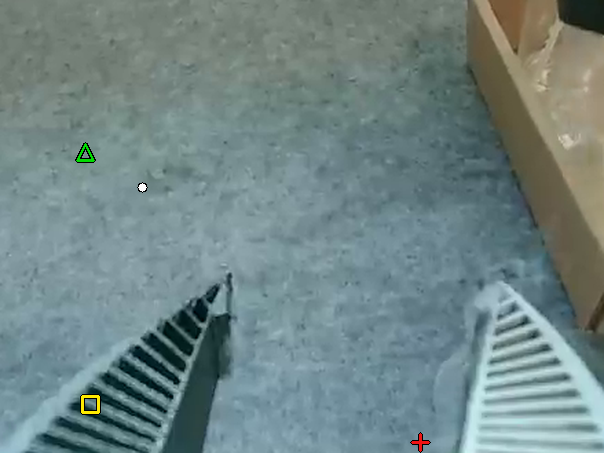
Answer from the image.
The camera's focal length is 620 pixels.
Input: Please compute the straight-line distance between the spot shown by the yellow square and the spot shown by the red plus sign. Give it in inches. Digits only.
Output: 5.7
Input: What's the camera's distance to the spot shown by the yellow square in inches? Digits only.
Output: 3.7
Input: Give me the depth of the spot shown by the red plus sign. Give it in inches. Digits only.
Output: 8.4
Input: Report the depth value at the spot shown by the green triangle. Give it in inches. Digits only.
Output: 12.2
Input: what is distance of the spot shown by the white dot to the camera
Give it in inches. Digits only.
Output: 11.4
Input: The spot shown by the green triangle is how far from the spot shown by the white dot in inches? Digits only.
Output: 1.7
